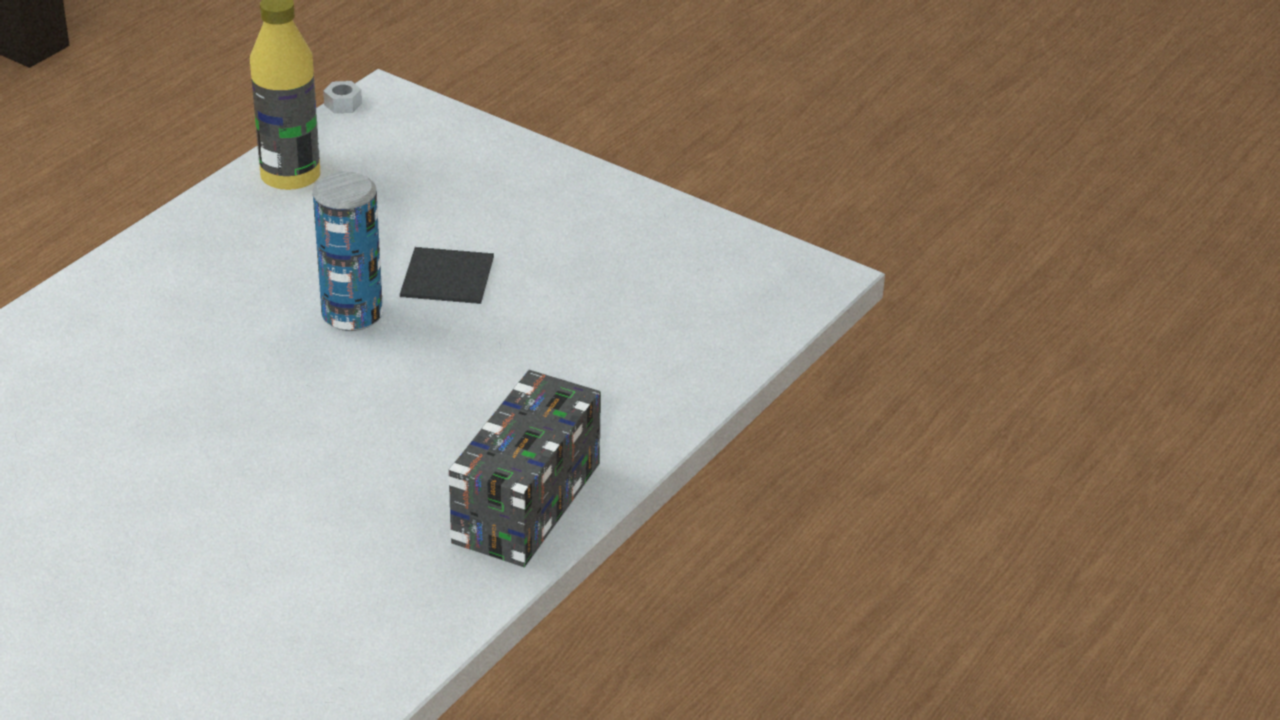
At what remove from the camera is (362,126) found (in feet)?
7.391

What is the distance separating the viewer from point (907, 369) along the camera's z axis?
3239mm

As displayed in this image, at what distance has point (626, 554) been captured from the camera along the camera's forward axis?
2924 millimetres

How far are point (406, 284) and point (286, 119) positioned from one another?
0.674ft

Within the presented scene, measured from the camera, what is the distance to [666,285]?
2.058 metres

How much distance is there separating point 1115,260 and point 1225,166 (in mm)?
342

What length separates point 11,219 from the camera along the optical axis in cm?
347.1

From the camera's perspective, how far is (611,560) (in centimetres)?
291.5

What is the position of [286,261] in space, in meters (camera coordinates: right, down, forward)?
(-0.315, -0.088, 2.072)

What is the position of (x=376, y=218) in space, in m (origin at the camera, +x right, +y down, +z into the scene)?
(-0.220, -0.118, 1.943)

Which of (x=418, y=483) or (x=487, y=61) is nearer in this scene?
(x=418, y=483)

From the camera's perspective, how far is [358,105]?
2278 mm

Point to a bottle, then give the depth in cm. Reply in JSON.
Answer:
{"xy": [284, 100], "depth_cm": 210.3}

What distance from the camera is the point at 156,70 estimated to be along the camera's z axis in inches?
150.38

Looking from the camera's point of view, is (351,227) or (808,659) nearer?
(351,227)

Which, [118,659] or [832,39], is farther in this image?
[832,39]

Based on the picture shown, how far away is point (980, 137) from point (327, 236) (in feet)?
6.489

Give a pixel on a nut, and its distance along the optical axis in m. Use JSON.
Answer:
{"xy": [342, 97], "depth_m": 2.262}

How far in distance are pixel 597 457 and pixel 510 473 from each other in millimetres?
134
